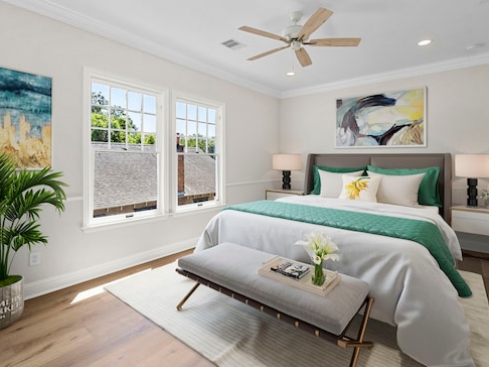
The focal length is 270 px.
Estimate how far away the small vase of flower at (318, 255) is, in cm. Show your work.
Edge pixels: (305, 235), (325, 282)
Real size ≈ 31.6 cm
Size in pixels = √((325 - 305)² + (282 - 235)²) = 51 px
Distance = focal length · real size / size in pixels = 270 · 31.6 / 51 = 167.3 cm
